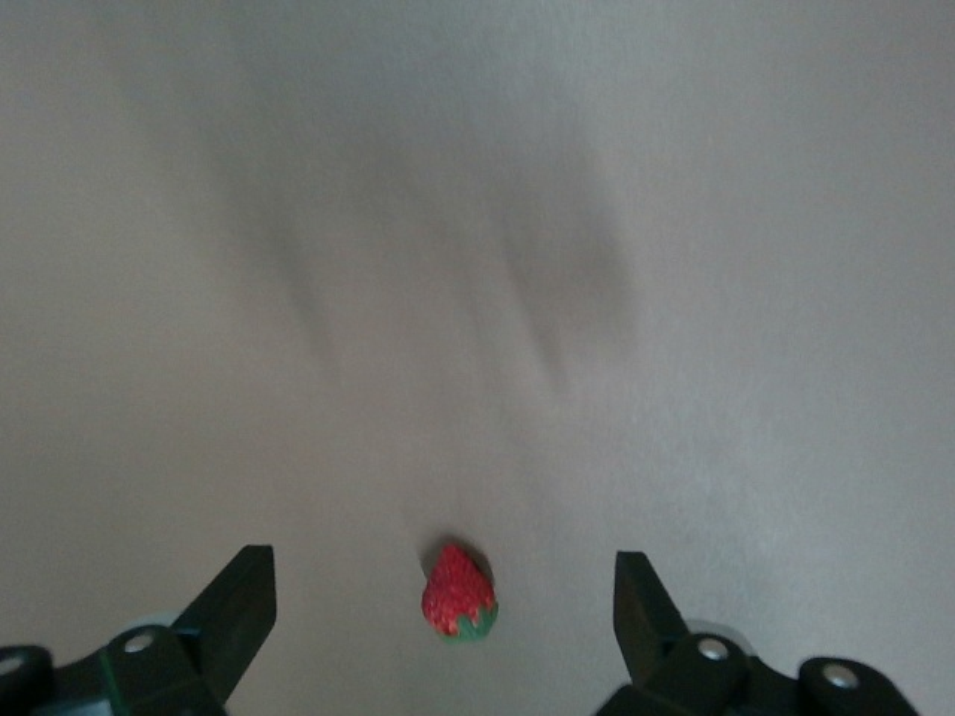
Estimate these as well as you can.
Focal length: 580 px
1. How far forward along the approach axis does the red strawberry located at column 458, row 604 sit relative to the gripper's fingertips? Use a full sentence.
The red strawberry located at column 458, row 604 lies ahead of the gripper tips, along the gripper axis, by 7.9 cm.
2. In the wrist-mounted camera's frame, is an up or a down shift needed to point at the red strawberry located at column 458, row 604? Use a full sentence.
In the camera picture, the vertical way to aim at the red strawberry located at column 458, row 604 is down.
